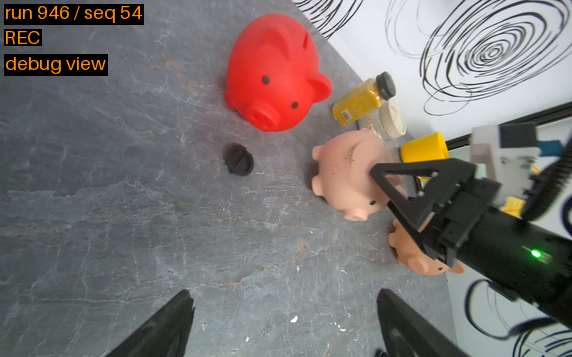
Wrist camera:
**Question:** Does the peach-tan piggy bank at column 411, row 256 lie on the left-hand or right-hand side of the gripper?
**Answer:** right

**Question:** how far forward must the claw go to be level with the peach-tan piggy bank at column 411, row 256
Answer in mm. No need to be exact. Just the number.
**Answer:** 221

